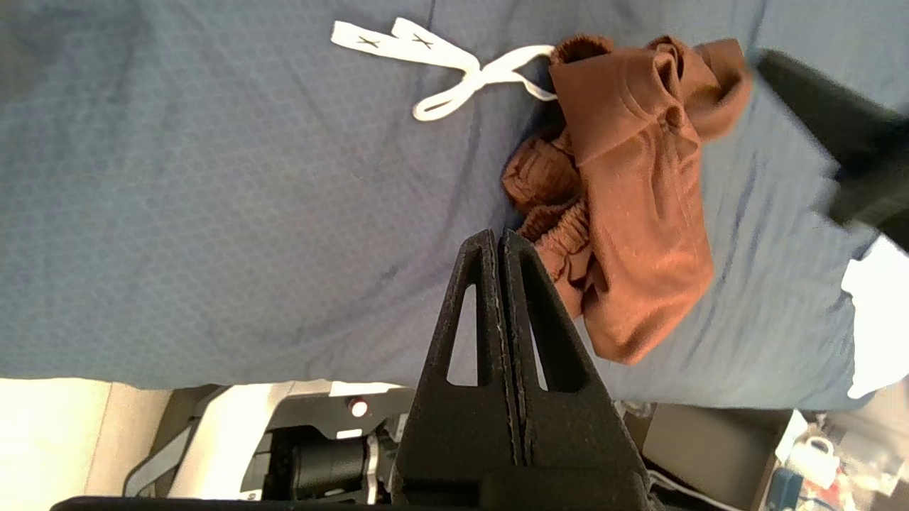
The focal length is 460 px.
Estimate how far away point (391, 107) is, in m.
0.290
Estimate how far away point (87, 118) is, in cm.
22.0
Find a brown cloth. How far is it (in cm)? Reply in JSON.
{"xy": [601, 183], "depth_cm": 30.7}
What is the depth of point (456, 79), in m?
0.309
